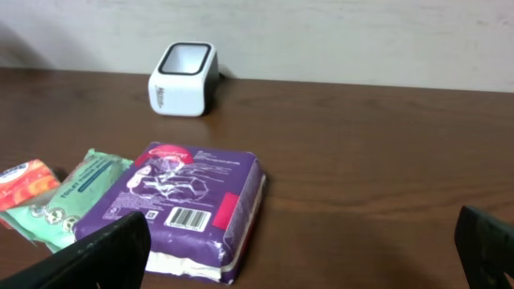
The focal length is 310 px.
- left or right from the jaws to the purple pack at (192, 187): left
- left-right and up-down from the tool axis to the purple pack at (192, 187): left: 91 millimetres; down: 86 millimetres
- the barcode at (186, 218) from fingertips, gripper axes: left: 87 millimetres; down: 91 millimetres; forward: 111 millimetres
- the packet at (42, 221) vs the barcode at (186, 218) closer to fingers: the barcode
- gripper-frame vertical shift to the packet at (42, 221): down: 107 millimetres
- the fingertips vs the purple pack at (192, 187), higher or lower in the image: lower
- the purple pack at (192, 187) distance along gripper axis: 144 millimetres
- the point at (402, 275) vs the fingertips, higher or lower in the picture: lower
